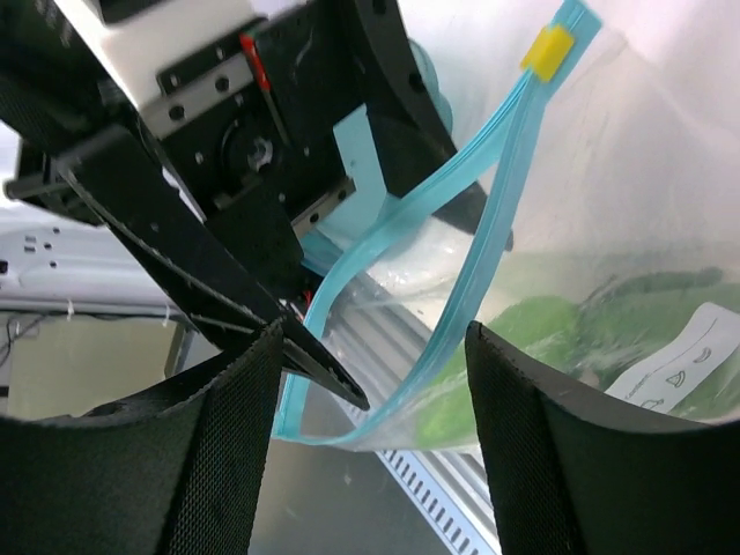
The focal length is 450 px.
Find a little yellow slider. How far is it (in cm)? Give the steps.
Location: (546, 49)
Opposite edges: (533, 42), (562, 60)
Size in the image = √((562 - 533)² + (60 - 42)²) = 34 px
True size ≈ 1.1 cm
Distance from the camera = focal length × true size / size in the image = 450 × 1.1 / 34 = 14.6 cm
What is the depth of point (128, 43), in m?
0.15
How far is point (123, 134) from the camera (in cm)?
14.3
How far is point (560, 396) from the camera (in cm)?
8.6
